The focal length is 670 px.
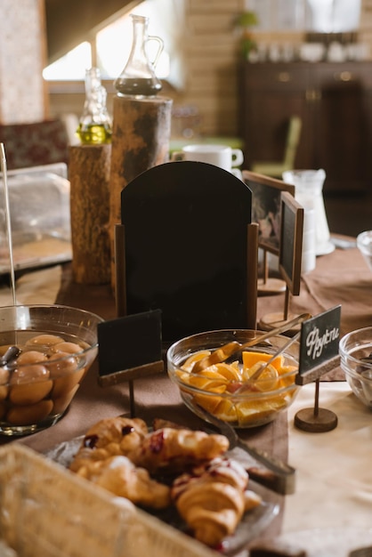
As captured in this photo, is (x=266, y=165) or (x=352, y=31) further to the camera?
(x=352, y=31)

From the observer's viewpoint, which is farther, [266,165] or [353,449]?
[266,165]

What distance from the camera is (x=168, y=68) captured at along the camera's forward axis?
7.20 metres

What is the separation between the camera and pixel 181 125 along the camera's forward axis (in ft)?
20.8

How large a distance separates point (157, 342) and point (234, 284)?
35cm

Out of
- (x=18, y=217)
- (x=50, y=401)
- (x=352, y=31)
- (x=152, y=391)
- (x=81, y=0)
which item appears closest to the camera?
(x=50, y=401)

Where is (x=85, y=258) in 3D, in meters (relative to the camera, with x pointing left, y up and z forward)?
(0.27, 0.05, 1.80)

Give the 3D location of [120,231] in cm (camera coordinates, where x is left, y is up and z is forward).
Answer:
(12, 9, 125)

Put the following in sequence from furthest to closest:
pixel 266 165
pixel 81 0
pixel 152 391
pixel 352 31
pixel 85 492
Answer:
pixel 352 31 → pixel 266 165 → pixel 81 0 → pixel 152 391 → pixel 85 492

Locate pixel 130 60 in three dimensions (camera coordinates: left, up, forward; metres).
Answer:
(0.13, 0.50, 1.54)

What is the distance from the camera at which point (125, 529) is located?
57cm

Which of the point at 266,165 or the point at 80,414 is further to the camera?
the point at 266,165

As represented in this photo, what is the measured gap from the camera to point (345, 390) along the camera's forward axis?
1147 millimetres

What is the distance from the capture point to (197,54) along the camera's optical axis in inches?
273

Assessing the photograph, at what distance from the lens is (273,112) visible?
6488mm

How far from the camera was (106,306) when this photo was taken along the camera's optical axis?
1633mm

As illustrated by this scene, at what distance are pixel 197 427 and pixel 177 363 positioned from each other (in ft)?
0.42

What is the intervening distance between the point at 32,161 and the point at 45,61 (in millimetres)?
820

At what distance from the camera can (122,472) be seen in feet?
2.45

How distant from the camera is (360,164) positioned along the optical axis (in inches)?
262

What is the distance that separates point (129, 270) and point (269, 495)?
1.99ft

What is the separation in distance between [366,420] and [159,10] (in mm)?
6602

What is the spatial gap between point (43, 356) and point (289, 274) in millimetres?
567
